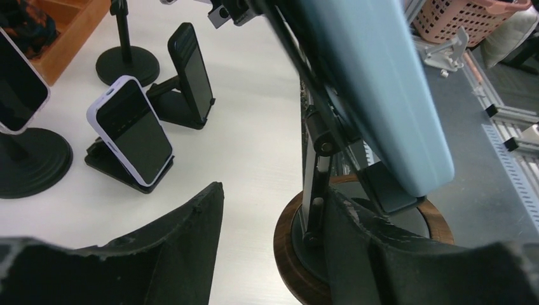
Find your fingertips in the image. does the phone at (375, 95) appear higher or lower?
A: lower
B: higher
B
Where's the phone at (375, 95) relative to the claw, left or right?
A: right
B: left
A
